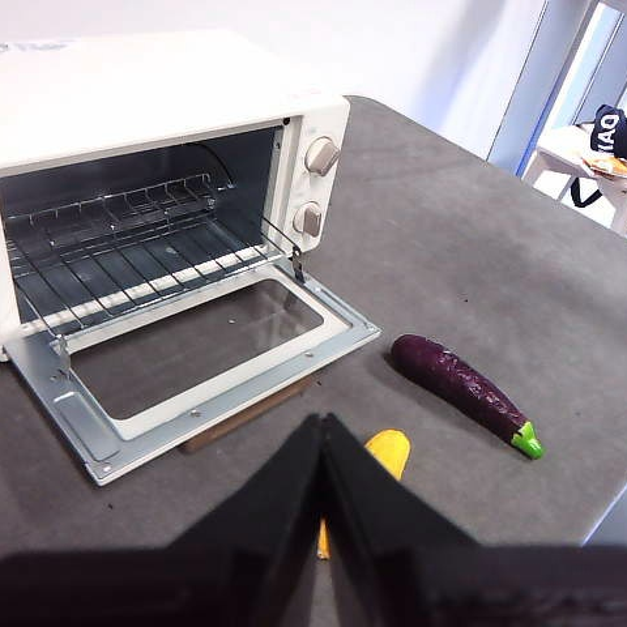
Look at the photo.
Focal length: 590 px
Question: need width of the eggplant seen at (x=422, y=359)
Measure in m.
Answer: 0.038 meters

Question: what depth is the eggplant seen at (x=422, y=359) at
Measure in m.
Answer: 0.578 meters

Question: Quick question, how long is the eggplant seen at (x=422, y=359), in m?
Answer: 0.157 meters

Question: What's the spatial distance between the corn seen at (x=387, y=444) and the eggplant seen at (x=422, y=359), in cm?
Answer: 12.6 centimeters

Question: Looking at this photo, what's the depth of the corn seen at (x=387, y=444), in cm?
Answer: 47.8 centimeters

